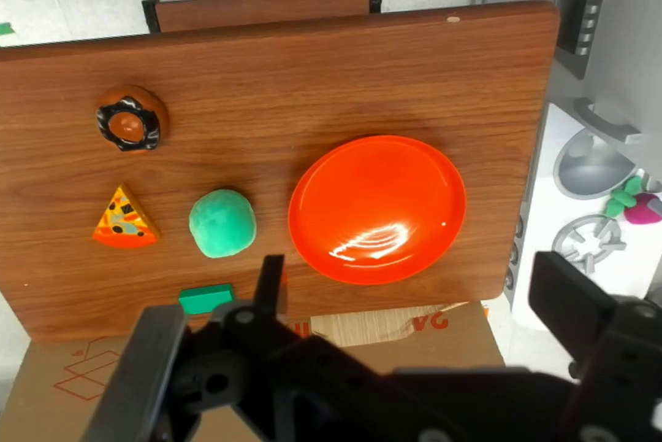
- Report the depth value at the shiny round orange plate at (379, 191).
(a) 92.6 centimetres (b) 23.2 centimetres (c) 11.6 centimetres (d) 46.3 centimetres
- (d) 46.3 centimetres
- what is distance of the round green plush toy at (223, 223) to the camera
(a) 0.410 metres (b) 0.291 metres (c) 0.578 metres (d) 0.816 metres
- (a) 0.410 metres
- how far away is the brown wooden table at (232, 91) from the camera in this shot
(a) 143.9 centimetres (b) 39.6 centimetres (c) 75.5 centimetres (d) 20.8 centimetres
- (b) 39.6 centimetres
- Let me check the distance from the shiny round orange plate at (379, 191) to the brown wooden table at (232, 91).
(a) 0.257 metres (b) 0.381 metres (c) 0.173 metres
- (c) 0.173 metres
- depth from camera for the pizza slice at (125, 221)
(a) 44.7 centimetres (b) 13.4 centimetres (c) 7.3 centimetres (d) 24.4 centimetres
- (a) 44.7 centimetres
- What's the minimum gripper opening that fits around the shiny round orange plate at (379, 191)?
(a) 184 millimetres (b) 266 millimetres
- (a) 184 millimetres
